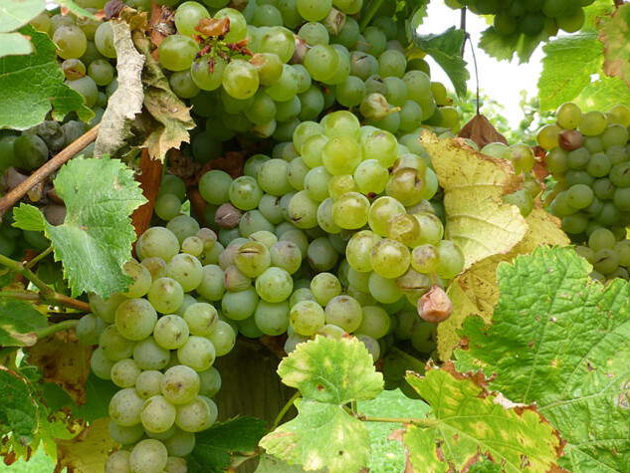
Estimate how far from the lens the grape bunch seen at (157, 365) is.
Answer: around 39.0 centimeters
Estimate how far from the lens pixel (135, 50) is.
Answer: around 40.4 centimeters
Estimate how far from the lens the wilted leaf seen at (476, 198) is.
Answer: around 40.8 centimeters
